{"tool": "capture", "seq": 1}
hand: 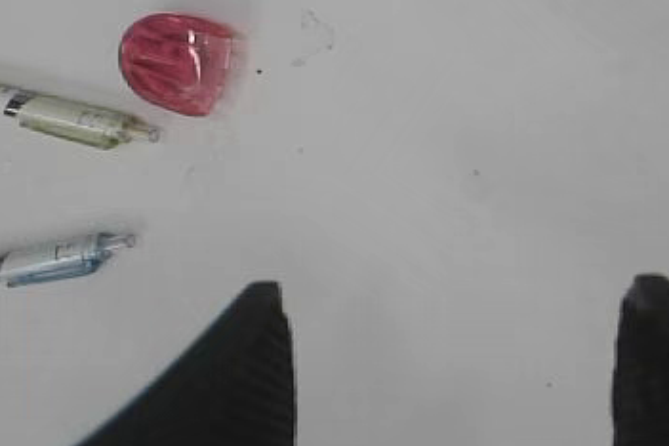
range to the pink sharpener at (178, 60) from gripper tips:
27 cm
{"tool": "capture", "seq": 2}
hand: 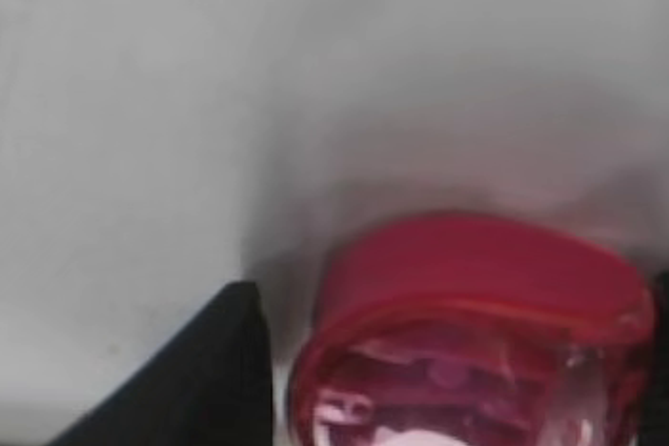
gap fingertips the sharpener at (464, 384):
2 cm
